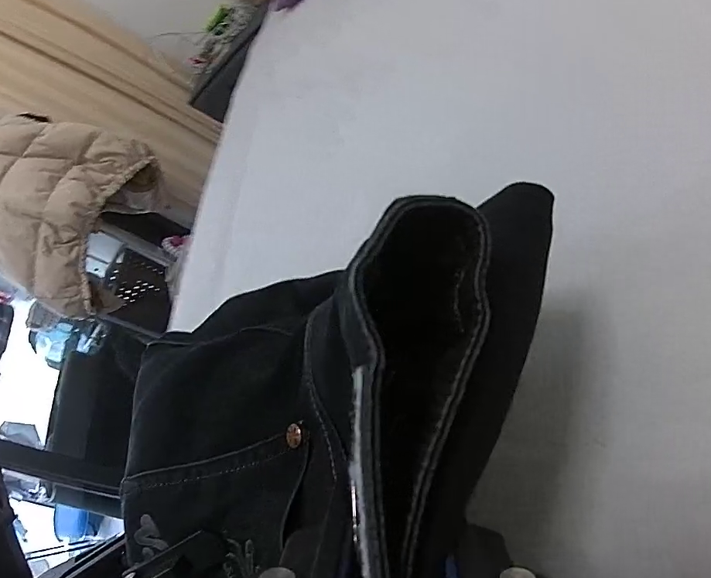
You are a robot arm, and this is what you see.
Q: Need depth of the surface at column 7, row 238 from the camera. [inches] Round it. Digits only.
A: 44
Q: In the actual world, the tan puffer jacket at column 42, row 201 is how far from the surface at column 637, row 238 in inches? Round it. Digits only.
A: 57
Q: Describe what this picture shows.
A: A black garment with visible stitching and a pocket lies on a white surface, with a tan puffer jacket and some clutter off to the left.
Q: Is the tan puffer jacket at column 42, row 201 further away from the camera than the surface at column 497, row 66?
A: yes
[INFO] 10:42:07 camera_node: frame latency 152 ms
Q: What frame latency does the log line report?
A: The log line reports a frame latency of 152 ms.
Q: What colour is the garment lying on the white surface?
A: The garment is black.
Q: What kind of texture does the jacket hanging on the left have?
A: Quilted, puffy sections
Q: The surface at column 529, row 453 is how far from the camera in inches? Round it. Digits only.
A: 8
